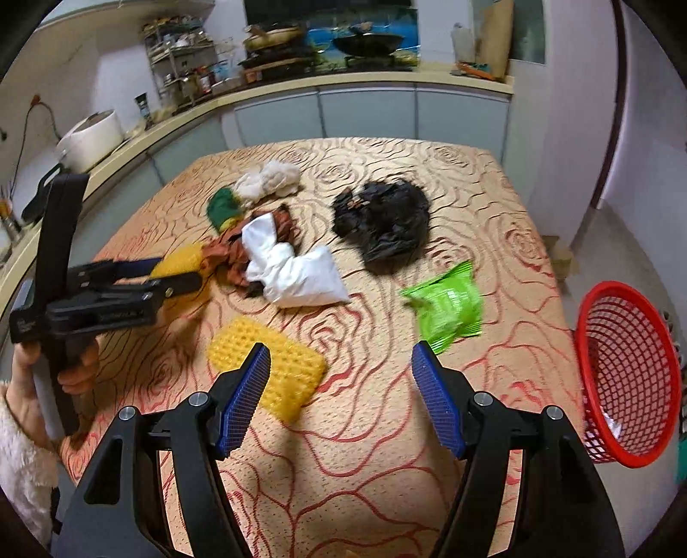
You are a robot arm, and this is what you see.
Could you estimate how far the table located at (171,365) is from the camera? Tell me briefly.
Roughly 6.9 inches from the viewpoint.

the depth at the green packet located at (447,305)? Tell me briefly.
6.4 inches, roughly.

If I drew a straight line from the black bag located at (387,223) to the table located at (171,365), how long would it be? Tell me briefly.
Roughly 8.1 inches.

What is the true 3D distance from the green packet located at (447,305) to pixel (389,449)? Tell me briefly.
Close to 3.8 inches.

